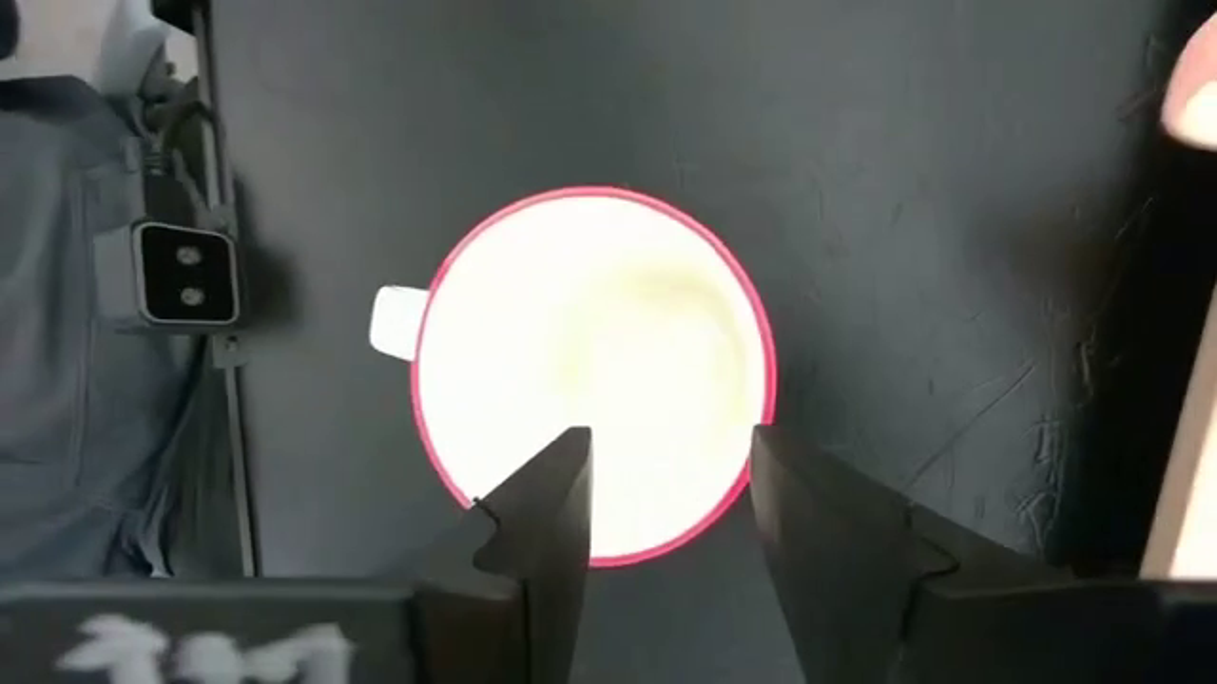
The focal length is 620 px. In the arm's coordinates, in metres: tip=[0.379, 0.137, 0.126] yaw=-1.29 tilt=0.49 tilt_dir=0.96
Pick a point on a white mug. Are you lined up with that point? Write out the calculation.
White mug: pixel (594, 373)
Spot straight below the gripper: (695, 433)
Gap right in the picture ≈ -0.026 m
Gap up in the picture ≈ 0.013 m
Picture right, in the arm's axes = (cos(yaw), sin(yaw)) = (cos(-1.29), sin(-1.29)) = (0.277, -0.961)
Picture up, in the arm's axes = (-sin(yaw), cos(yaw)) = (0.961, 0.277)
Move = gap right × picture right + gap up × picture up = -0.026 × (0.277, -0.961) + 0.013 × (0.961, 0.277) = (0.005, 0.029) m
Target = tip + move = (0.379, 0.137) + (0.005, 0.029) = (0.384, 0.166) m
Length of the move = √(0.005² + 0.029²) = 0.029 m
Lined up (within 0.02 m)? 0.029 ≥ 0.02, so no
